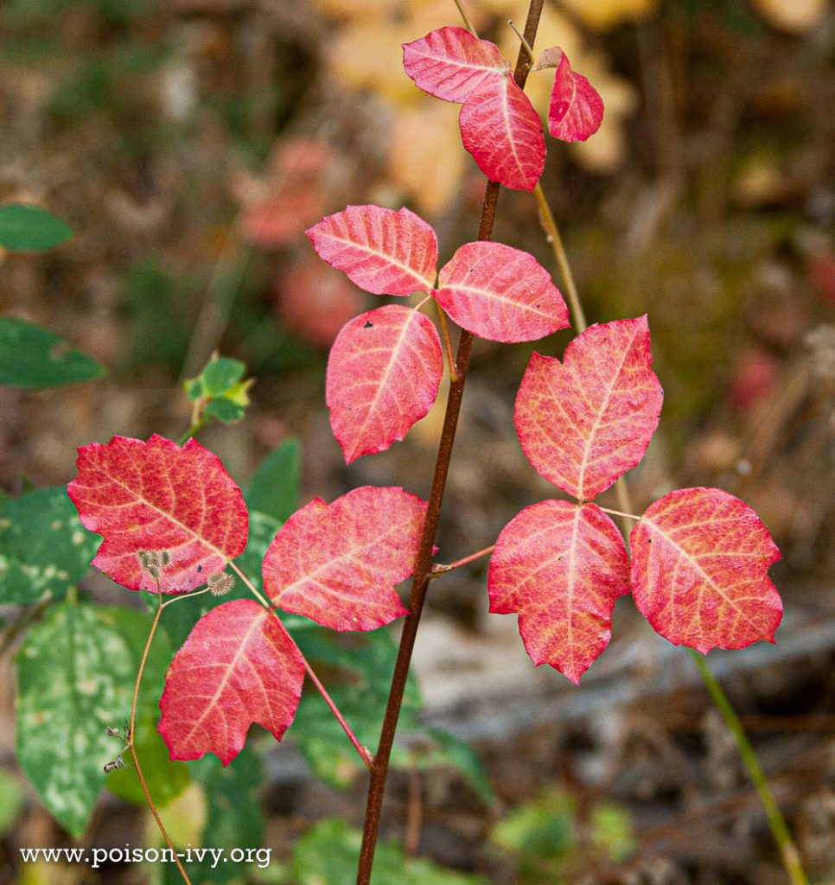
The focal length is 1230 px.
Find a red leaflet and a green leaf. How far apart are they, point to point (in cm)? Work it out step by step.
Red leaflet: at (589, 408), depth ≈ 34.1 cm
Green leaf: at (71, 708), depth ≈ 41.0 cm
Difference across the image ≈ 19.0 cm
Depth difference = 41.0 - 34.1 = 6.9 cm
Distance = sqrt(difference across the image^2 + depth difference^2) = sqrt(19.0^2 + 6.9^2) = 20.2 cm
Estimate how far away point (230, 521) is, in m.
0.343
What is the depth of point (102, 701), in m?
0.412
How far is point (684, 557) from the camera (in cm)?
33.4
